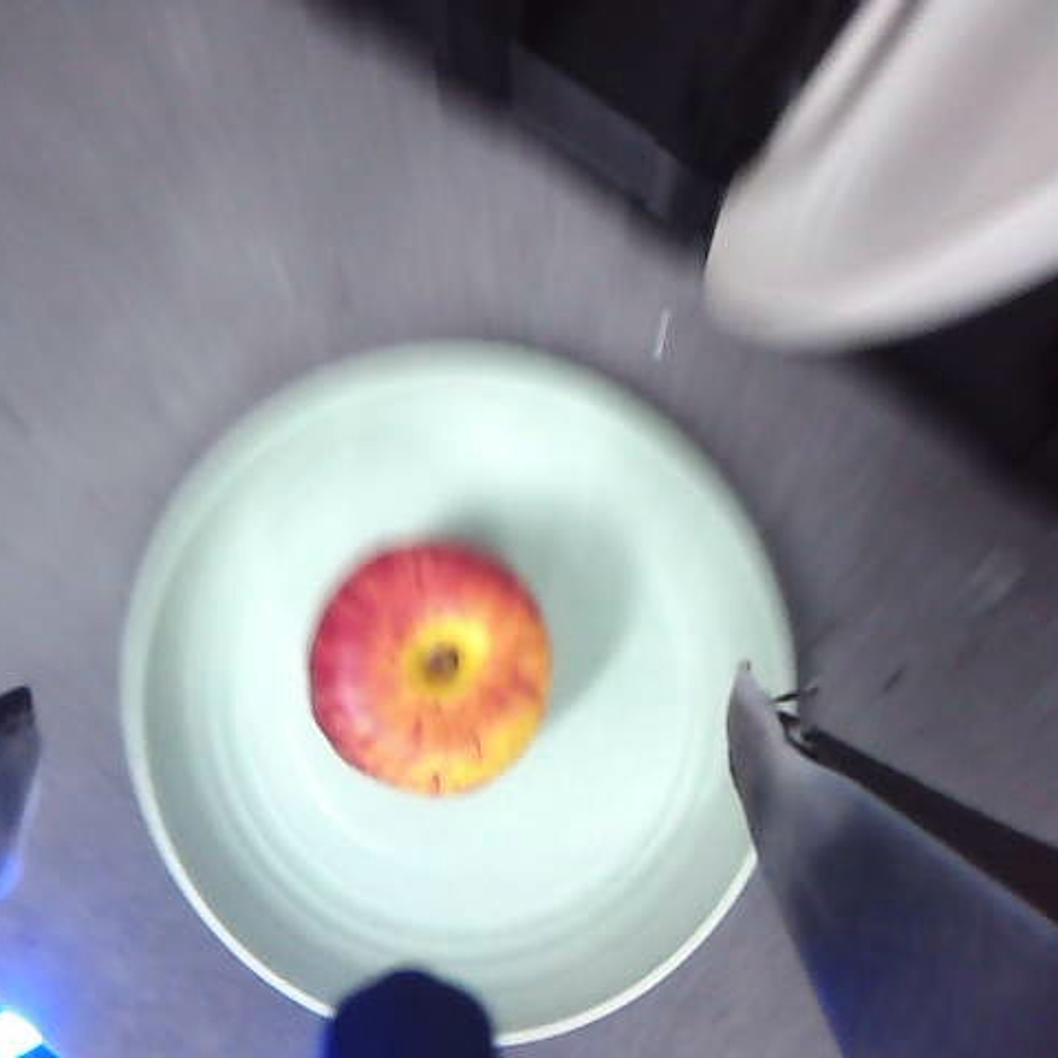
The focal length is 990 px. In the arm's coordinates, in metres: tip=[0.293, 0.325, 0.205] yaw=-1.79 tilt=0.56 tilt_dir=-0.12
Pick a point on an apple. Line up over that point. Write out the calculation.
Apple: at (428, 660)
Spot straight below the gripper: (419, 714)
Error right in the image ≈ 0.002 m
Error up in the image ≈ 0.015 m
Image right, in the arm's axes = (cos(yaw), sin(yaw)) = (cos(-1.79), sin(-1.79)) = (-0.217, -0.976)
Image up, in the arm's axes = (-sin(yaw), cos(yaw)) = (0.976, -0.217)
Move = error right * image right + error up * image up = 0.002 * (-0.217, -0.976) + 0.015 * (0.976, -0.217) = (0.014, -0.005) m
New position = tip + move = (0.293, 0.325) + (0.014, -0.005) = (0.307, 0.320) m
Length of the move = sqrt(0.014^2 + (-0.005)^2) = 0.015 m
Lined up before the move (within 0.02 m)? 0.015 < 0.02, so yes
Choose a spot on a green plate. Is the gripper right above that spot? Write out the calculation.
Green plate: at (556, 887)
Spot straight below the gripper: (419, 714)
Error right in the image ≈ 0.040 m
Error up in the image ≈ -0.051 m
Image right, in the arm's axes = (cos(yaw), sin(yaw)) = (cos(-1.79), sin(-1.79)) = (-0.217, -0.976)
Image up, in the arm's axes = (-sin(yaw), cos(yaw)) = (0.976, -0.217)
Move = error right * image right + error up * image up = 0.040 * (-0.217, -0.976) + (-0.051) * (0.976, -0.217) = (-0.058, -0.028) m
New position = tip + move = (0.293, 0.325) + (-0.058, -0.028) = (0.235, 0.297) m
Length of the move = sqrt((-0.058)^2 + (-0.028)^2) = 0.064 m
Lined up (within 0.02 m)? 0.064 >= 0.02, so no
